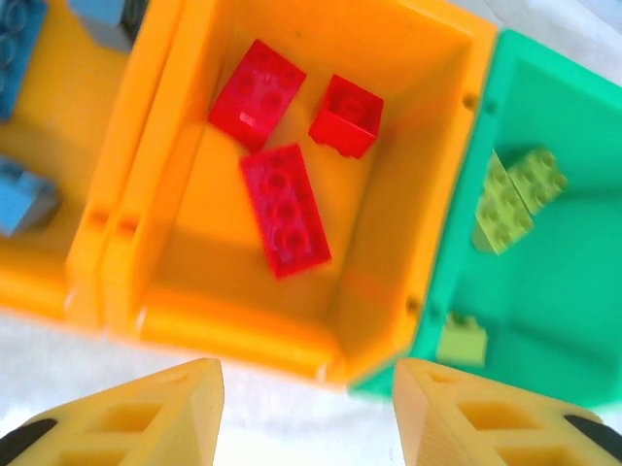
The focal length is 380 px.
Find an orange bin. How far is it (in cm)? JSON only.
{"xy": [189, 282], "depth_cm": 20.6}
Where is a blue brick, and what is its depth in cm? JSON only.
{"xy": [29, 198], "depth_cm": 16.2}
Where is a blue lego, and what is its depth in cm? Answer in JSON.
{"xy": [22, 16], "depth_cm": 17.6}
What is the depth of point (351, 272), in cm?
20.8
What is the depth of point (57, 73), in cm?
19.0
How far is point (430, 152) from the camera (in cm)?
16.5
